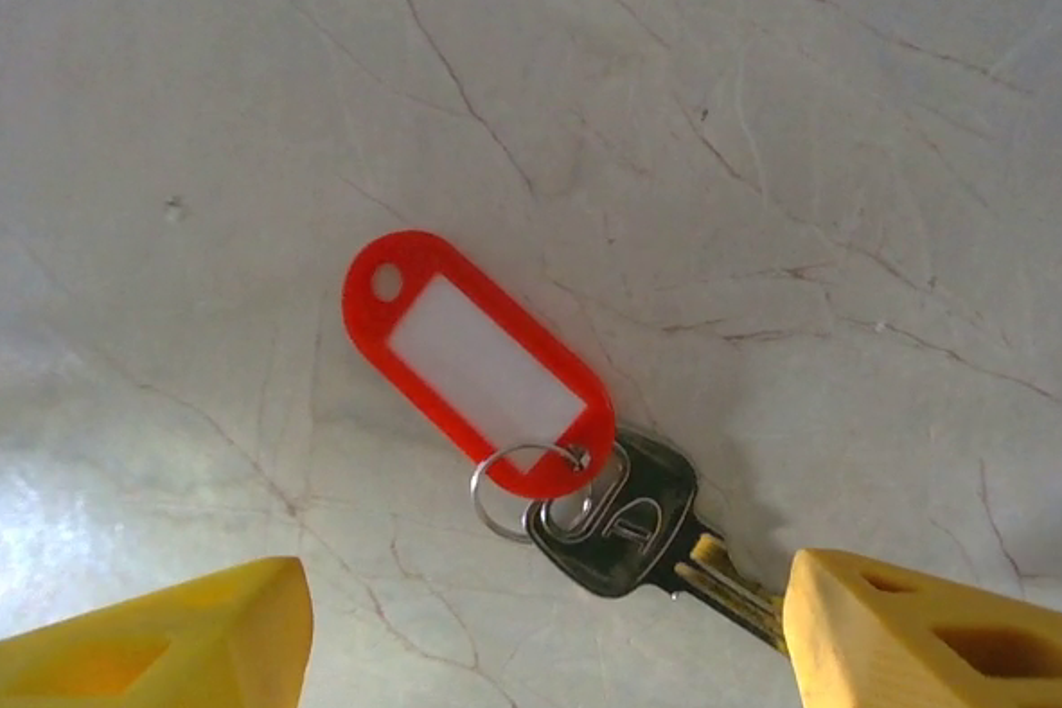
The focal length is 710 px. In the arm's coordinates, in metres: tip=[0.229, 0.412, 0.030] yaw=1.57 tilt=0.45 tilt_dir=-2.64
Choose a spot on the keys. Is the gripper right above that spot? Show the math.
Keys: at (601, 527)
Spot straight below the gripper: (566, 553)
Error right in the image ≈ 0.005 m
Error up in the image ≈ 0.005 m
Image right, in the arm's axes = (cos(yaw), sin(yaw)) = (cos(1.57), sin(1.57)) = (0.001, 1.000)
Image up, in the arm's axes = (-sin(yaw), cos(yaw)) = (-1.000, 0.001)
Move = error right * image right + error up * image up = 0.005 * (0.001, 1.000) + 0.005 * (-1.000, 0.001) = (-0.005, 0.005) m
Goal = tip + move = (0.229, 0.412) + (-0.005, 0.005) = (0.224, 0.417) m
Length of the move = sqrt((-0.005)^2 + 0.005^2) = 0.007 m
Lined up (within 0.02 m)? 0.007 < 0.02, so yes
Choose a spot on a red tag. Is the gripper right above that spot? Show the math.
Red tag: at (480, 365)
Spot straight below the gripper: (566, 553)
Error right in the image ≈ -0.013 m
Error up in the image ≈ 0.029 m
Image right, in the arm's axes = (cos(yaw), sin(yaw)) = (cos(1.57), sin(1.57)) = (0.001, 1.000)
Image up, in the arm's axes = (-sin(yaw), cos(yaw)) = (-1.000, 0.001)
Move = error right * image right + error up * image up = -0.013 * (0.001, 1.000) + 0.029 * (-1.000, 0.001) = (-0.029, -0.013) m
Goal = tip + move = (0.229, 0.412) + (-0.029, -0.013) = (0.200, 0.399) m
Length of the move = sqrt((-0.029)^2 + (-0.013)^2) = 0.032 m
Lined up (within 0.02 m)? 0.032 >= 0.02, so no
